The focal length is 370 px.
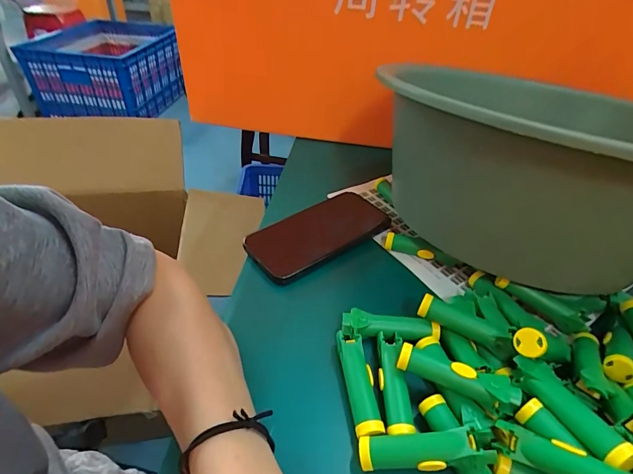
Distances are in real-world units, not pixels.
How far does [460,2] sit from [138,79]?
8.105 ft

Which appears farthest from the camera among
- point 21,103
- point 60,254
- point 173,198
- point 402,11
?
point 21,103

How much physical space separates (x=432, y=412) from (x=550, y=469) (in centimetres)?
7.1

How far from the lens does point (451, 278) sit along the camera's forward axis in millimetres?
375

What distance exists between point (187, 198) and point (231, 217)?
114 millimetres

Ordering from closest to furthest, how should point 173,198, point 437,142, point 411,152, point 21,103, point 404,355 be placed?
point 404,355 → point 437,142 → point 411,152 → point 173,198 → point 21,103

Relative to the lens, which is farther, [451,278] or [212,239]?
[212,239]

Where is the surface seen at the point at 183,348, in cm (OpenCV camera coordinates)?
(-9.0, 7.6, 25.1)

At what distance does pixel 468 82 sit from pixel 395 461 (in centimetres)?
46.3

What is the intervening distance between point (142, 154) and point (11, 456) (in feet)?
2.49

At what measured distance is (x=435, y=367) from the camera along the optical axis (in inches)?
10.38

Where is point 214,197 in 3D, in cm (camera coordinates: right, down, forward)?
(-25.1, -9.7, 91.3)

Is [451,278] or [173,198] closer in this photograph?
[451,278]

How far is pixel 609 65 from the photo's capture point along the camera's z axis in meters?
0.65

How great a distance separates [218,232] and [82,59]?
6.525 feet

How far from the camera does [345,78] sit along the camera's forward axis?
507mm

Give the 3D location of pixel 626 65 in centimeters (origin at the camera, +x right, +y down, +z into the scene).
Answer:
(53.7, -29.8, 64.1)

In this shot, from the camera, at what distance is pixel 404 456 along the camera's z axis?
0.23 m

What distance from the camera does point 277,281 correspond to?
361mm

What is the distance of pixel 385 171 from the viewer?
0.51 metres

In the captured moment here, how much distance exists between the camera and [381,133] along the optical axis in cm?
66.3

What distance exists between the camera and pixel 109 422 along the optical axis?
0.55 meters

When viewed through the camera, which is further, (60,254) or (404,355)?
(404,355)
